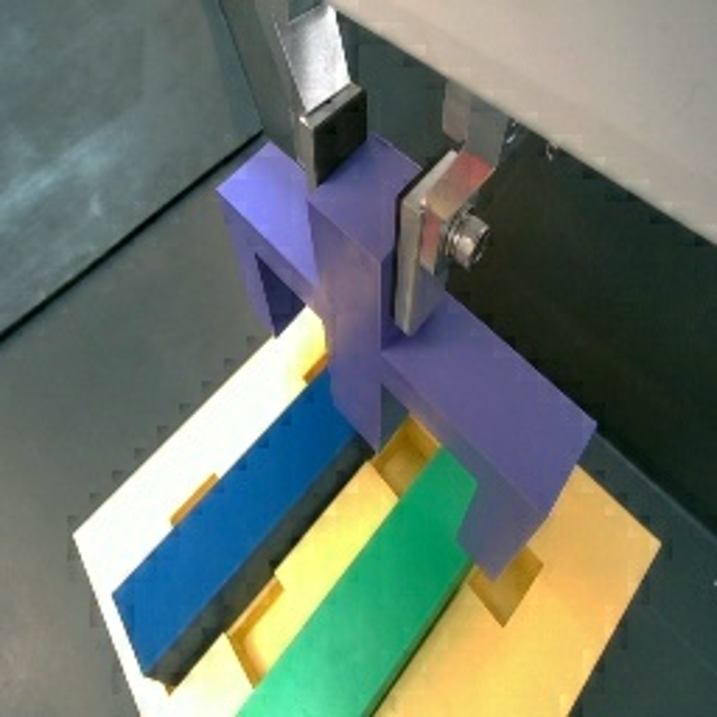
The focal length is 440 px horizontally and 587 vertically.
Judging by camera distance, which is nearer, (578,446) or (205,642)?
(578,446)

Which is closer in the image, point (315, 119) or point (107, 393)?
point (315, 119)

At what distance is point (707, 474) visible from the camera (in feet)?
0.84

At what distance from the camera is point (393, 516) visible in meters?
0.21

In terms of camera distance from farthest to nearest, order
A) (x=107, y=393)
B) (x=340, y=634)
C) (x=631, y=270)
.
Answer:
(x=107, y=393)
(x=631, y=270)
(x=340, y=634)

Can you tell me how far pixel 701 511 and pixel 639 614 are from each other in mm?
64

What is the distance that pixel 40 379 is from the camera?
38.5 cm

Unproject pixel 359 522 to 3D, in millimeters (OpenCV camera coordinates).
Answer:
(5, 67, 238)

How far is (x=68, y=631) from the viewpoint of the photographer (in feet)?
0.94

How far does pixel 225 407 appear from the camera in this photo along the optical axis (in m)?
0.28

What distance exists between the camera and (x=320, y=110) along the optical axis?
5.13 inches

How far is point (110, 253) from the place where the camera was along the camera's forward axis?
17.62 inches

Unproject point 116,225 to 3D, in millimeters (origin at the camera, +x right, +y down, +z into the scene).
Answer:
(-240, -102, 444)

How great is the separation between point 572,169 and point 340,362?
6.57 inches

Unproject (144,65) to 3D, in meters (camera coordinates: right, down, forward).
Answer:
(-0.217, -0.231, 0.456)

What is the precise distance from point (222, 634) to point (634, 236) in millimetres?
271

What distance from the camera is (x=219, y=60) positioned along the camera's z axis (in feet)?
1.59

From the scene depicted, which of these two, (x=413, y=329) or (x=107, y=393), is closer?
(x=413, y=329)

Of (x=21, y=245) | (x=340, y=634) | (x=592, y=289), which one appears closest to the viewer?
(x=340, y=634)

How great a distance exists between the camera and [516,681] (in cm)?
19.9

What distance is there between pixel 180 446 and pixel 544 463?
0.724 feet

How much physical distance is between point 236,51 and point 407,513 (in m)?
0.45

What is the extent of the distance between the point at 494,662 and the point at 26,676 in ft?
0.95
